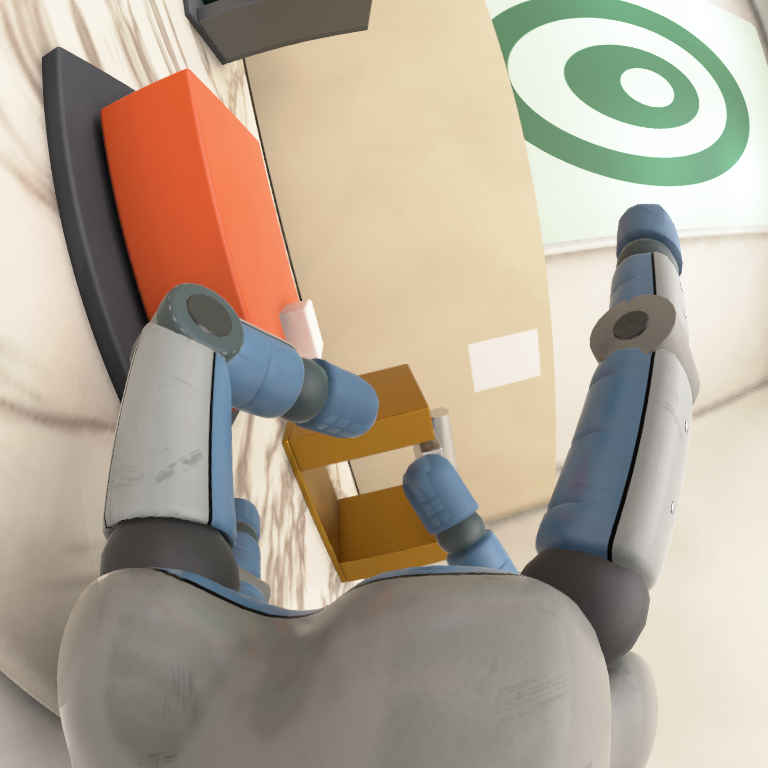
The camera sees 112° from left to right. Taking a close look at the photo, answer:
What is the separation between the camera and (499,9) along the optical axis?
1.847ft

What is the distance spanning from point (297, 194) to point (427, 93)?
1.024 feet

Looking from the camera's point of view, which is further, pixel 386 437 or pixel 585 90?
pixel 585 90

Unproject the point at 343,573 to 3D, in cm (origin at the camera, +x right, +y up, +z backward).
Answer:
(-4.6, -21.5, -41.0)

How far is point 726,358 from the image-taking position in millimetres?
1034

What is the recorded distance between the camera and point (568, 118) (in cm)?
67.4

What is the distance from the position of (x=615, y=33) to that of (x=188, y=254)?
1147mm

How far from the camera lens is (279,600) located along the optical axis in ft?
0.735

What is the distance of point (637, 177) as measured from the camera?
73.2 cm

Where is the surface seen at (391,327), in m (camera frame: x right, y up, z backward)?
(0.014, 0.109, -0.752)

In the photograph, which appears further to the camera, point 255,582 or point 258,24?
point 258,24

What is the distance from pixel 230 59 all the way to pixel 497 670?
554mm

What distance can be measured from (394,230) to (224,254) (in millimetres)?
606

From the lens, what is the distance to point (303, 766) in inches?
0.79

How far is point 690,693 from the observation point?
1.268ft

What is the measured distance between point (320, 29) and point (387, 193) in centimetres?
35.0

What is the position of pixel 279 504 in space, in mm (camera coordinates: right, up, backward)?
(-81, -93, -287)

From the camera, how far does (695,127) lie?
67.8 cm

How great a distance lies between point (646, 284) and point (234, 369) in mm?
96

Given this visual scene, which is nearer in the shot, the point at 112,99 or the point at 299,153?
the point at 112,99

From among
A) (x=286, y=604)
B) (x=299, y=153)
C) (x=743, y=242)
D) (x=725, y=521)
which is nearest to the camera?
(x=286, y=604)

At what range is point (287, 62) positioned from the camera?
53.9 centimetres

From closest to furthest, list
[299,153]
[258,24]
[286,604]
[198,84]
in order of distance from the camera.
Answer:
[198,84], [286,604], [258,24], [299,153]
